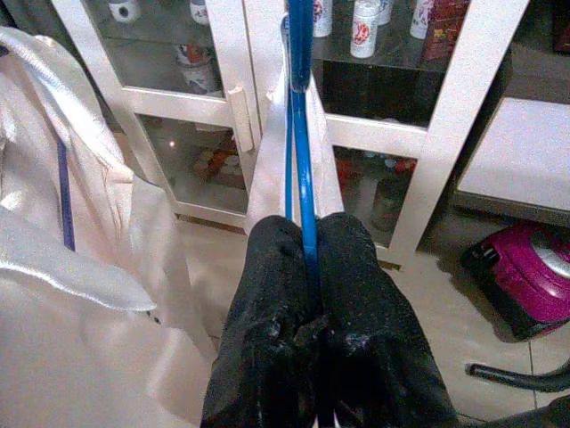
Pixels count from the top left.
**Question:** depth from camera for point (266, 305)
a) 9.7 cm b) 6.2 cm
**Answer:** b)

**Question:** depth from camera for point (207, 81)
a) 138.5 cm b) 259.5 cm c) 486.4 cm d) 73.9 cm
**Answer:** d)

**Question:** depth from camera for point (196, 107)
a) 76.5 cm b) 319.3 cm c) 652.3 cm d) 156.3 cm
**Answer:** a)

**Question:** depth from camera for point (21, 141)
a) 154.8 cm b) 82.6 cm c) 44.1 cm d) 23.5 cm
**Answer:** d)

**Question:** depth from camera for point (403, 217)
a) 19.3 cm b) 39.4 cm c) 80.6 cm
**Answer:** c)

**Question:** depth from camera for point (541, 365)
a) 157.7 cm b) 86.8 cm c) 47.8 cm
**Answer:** b)

